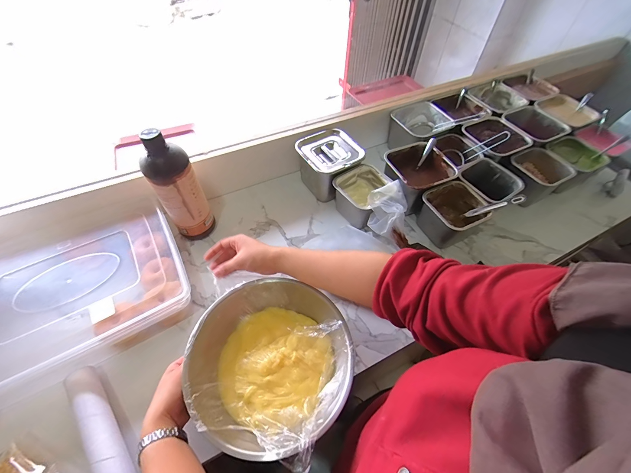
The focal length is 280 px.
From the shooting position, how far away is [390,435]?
0.816 feet

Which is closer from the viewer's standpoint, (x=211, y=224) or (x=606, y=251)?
(x=211, y=224)

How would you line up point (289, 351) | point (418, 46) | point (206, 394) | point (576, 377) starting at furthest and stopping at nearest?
point (418, 46) → point (289, 351) → point (206, 394) → point (576, 377)

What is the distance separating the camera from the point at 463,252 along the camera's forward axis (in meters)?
0.614

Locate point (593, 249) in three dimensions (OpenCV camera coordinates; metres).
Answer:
(1.114, 0.051, 1.120)

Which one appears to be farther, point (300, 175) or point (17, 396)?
point (300, 175)

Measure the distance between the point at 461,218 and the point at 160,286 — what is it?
2.033ft

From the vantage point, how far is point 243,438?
0.378 m

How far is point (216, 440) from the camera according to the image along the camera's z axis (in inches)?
13.75

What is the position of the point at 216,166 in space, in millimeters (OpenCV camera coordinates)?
(-286, -204, 812)

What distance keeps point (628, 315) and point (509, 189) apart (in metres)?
0.537

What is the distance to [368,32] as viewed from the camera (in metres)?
1.600

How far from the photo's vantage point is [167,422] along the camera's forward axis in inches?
14.12

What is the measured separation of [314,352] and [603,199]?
30.91 inches

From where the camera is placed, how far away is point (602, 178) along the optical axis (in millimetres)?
710

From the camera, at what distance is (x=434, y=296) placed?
0.309m

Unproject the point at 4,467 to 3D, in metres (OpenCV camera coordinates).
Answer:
(-0.426, 0.315, 0.383)

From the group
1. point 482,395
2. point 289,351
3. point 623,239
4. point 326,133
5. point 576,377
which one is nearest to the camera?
point 576,377

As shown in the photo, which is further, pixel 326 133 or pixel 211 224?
pixel 326 133

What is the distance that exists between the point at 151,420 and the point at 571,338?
449 mm

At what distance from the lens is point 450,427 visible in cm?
21.7

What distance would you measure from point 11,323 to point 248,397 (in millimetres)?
407

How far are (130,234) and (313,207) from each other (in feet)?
1.305
